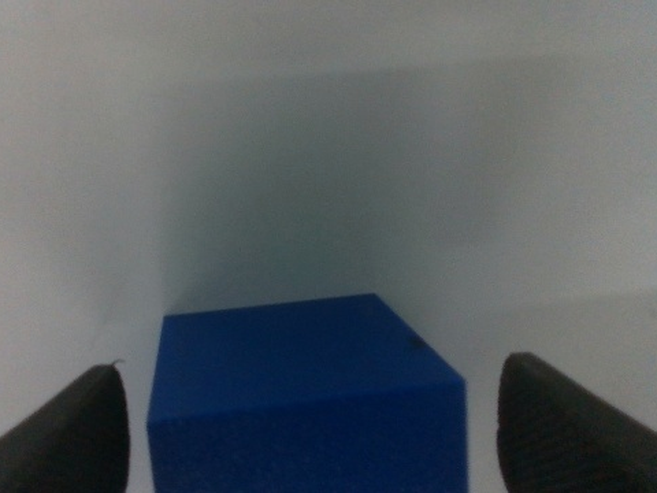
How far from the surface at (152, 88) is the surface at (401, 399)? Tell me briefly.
About 80 mm apart.
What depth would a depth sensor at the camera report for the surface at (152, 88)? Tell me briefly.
Estimated at 128 mm.
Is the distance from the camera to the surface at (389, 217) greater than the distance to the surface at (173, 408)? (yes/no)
Yes
